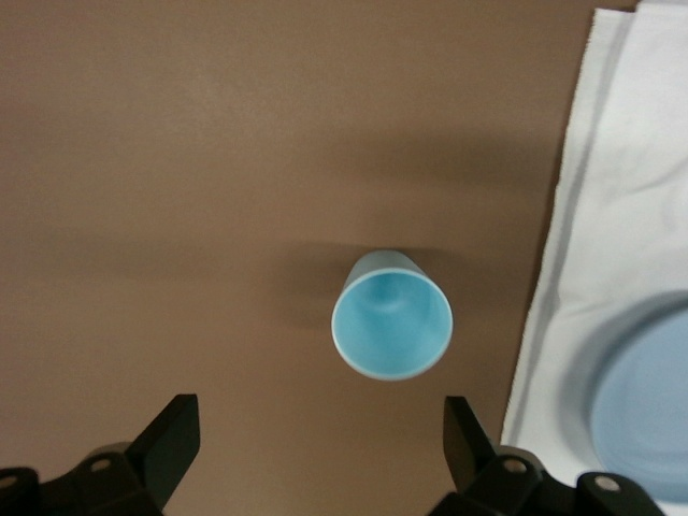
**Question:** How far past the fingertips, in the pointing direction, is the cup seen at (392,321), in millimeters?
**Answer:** approximately 168 mm

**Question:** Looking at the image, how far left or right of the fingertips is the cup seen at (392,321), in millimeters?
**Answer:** right by 46 mm

